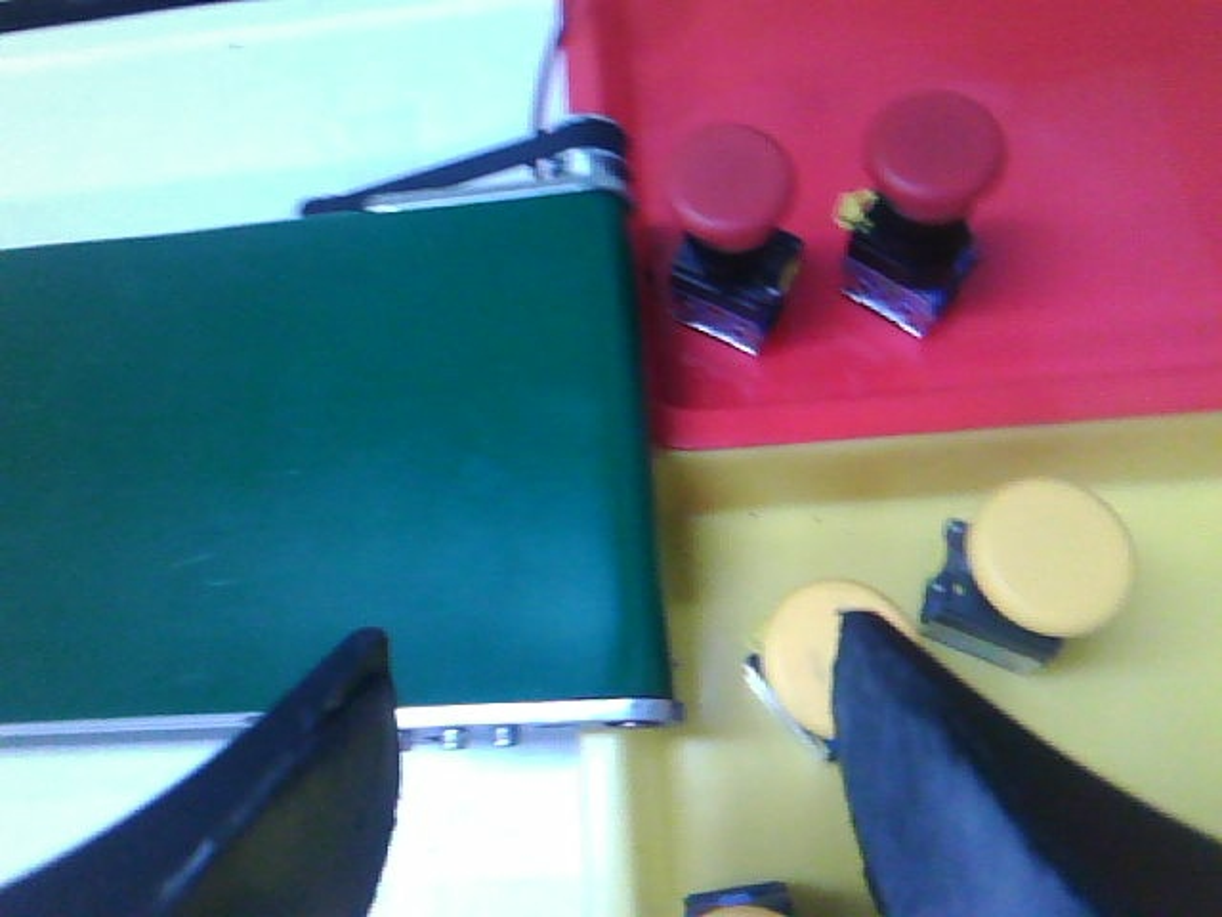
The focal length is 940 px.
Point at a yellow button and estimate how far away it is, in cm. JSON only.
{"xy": [1051, 549], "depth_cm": 23.1}
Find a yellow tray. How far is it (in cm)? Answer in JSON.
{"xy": [728, 803], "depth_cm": 28.9}
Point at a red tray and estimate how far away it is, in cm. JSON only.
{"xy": [1089, 314], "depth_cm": 33.1}
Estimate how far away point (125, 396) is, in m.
0.282
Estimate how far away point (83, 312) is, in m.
0.292
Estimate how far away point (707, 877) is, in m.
0.283
